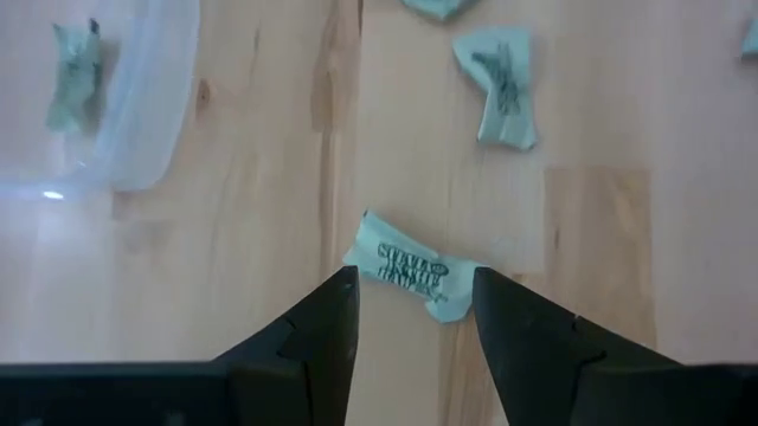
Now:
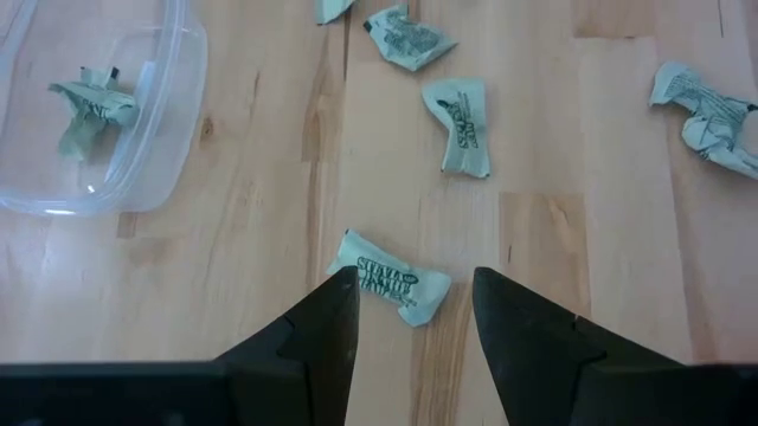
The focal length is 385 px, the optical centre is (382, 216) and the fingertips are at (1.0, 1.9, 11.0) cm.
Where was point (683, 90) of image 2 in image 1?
out of view
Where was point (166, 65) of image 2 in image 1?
[149, 21]
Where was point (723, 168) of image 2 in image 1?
out of view
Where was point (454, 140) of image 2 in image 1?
[492, 104]
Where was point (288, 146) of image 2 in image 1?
[295, 114]
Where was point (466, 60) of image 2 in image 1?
[506, 5]
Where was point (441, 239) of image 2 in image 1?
[475, 222]
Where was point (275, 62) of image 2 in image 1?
[277, 11]
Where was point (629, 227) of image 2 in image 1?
[706, 209]
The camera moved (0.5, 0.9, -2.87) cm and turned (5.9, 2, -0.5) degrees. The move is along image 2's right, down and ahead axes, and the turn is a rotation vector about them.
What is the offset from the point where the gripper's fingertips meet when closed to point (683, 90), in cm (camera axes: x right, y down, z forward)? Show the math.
Same point in image 1: out of view, so can't triangulate
Depth ~ 19.6 cm
Right of the camera ~ 15.6 cm
Down from the camera ~ -6.5 cm
Offset = (right, down, depth) - fingertips = (15.6, -6.5, 19.6) - (1.0, 1.9, 11.0) = (14.6, -8.4, 8.6) cm
Between the fingers? no
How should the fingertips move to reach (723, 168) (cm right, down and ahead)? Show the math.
Same point in image 1: out of view, so can't triangulate
Depth ~ 19.4 cm
Right of the camera ~ 17.4 cm
Down from the camera ~ -2.5 cm
Offset = (right, down, depth) - fingertips = (17.4, -2.5, 19.4) - (1.0, 1.9, 11.0) = (16.4, -4.4, 8.4) cm
Between the fingers? no
